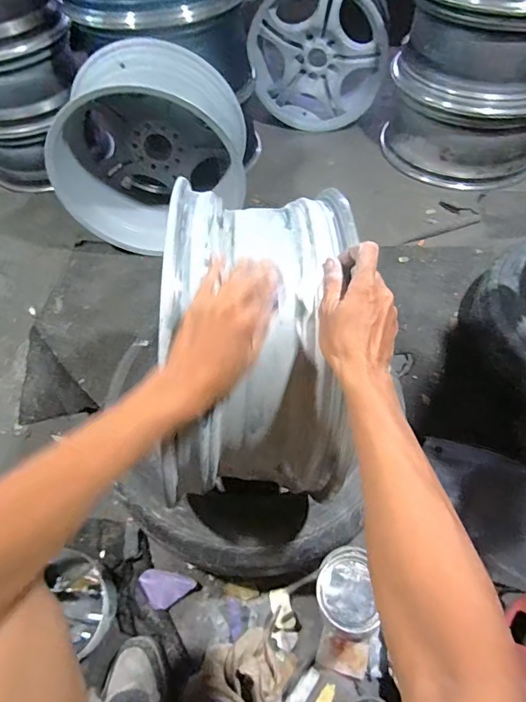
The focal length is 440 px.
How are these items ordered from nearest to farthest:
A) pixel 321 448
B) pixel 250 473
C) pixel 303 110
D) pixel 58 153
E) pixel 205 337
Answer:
pixel 205 337 → pixel 321 448 → pixel 250 473 → pixel 58 153 → pixel 303 110

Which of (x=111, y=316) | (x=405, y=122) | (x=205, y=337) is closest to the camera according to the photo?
(x=205, y=337)

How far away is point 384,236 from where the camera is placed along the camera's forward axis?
1.20 metres

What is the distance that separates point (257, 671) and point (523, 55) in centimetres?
139.2

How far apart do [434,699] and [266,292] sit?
35.0cm

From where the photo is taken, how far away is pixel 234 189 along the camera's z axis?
1100 mm

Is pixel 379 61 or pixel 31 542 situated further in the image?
pixel 379 61

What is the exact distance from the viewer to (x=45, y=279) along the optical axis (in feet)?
3.98

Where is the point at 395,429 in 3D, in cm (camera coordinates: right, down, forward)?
(11.1, 6.5, 36.9)

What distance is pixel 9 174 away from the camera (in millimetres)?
1550

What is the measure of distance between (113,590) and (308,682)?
348 millimetres

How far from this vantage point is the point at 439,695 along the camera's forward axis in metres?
0.26

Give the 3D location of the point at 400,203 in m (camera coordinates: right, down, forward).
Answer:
(0.401, -0.430, 1.264)

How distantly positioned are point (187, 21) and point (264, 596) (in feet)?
4.29

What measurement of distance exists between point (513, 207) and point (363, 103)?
0.62 metres

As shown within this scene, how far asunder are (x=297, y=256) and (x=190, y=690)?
0.64 meters

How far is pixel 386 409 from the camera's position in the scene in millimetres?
382

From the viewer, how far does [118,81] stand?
1.02m

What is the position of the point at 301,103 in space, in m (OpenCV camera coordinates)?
(0.136, -0.863, 1.512)

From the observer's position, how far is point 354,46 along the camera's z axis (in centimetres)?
133.7

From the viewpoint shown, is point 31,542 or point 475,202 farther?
point 475,202

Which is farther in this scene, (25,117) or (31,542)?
(25,117)

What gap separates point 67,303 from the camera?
1.16 meters
